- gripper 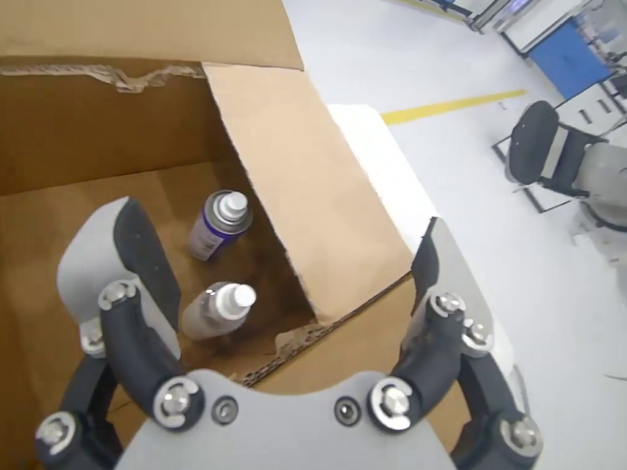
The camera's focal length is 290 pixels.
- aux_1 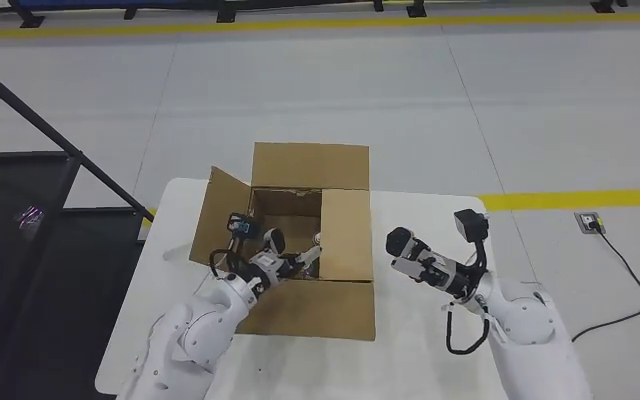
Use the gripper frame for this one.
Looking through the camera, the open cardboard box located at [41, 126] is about 22.0 cm away.
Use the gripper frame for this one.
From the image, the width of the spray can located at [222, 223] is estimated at 4.1 cm.
